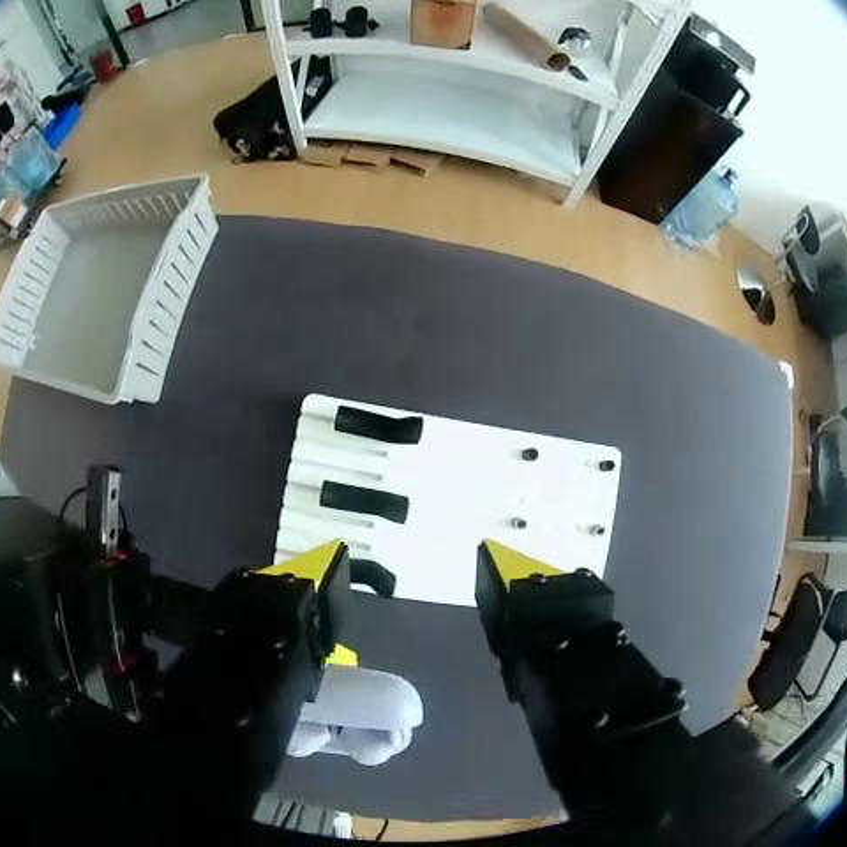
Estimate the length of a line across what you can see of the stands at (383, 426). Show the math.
True size ≈ 6.6 cm
Endpoints: (336, 419), (421, 432)
Size in pixels = √((421 − 336)² + (432 − 419)²) = 86 px
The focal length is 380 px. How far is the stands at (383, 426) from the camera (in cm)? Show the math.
Distance = focal length × true size / size in pixels = 380 × 6.6 / 86 = 29.2 cm
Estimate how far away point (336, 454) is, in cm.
29.8
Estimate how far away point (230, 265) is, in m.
0.328
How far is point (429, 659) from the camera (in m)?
0.276
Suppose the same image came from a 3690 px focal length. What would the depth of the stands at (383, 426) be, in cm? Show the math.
Distance = focal length × true size / size in pixels = 3690 × 6.6 / 86 = 283.2 cm
